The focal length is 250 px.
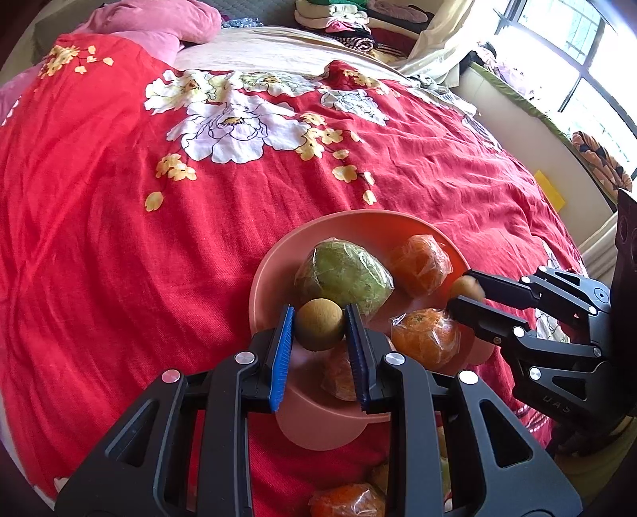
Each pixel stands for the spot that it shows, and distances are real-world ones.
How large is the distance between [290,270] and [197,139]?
161 mm

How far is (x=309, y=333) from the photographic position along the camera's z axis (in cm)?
11.0

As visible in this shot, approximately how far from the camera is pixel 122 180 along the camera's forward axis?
0.153 meters

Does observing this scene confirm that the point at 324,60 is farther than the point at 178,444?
Yes

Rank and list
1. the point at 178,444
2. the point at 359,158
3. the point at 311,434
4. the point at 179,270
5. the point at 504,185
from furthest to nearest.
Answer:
the point at 504,185 > the point at 359,158 > the point at 179,270 > the point at 311,434 > the point at 178,444

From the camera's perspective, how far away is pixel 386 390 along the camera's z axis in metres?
0.067

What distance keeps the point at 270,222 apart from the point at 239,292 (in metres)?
0.057

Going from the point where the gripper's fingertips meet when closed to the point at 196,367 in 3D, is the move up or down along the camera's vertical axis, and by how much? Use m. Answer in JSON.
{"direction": "down", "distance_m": 0.024}

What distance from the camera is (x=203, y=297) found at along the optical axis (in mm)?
125

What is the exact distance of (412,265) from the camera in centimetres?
14.9

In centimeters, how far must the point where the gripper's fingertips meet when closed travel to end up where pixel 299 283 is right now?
2.2

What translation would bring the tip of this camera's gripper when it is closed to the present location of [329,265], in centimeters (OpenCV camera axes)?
(0.6, -2.9, 0.1)

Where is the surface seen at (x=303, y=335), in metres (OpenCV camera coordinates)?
(-0.007, 0.038, 0.112)

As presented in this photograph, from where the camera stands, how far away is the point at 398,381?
0.068 metres

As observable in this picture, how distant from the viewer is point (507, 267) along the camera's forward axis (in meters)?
0.191

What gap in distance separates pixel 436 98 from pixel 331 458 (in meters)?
0.672

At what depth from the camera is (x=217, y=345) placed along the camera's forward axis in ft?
0.375

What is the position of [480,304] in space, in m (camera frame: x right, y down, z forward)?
(0.094, 0.029, 0.119)

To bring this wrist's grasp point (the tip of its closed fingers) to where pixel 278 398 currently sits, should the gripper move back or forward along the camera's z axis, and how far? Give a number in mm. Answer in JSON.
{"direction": "back", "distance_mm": 59}

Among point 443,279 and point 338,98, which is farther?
point 338,98

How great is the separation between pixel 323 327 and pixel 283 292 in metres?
0.040

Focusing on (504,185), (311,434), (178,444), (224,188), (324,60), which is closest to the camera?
(178,444)

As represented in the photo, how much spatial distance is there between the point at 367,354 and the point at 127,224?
0.170 meters

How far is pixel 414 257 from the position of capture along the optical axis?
5.89 inches

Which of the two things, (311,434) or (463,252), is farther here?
(463,252)

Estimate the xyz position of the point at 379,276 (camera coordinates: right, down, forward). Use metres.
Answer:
(0.034, 0.012, 0.135)

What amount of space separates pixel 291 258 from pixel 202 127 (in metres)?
0.181
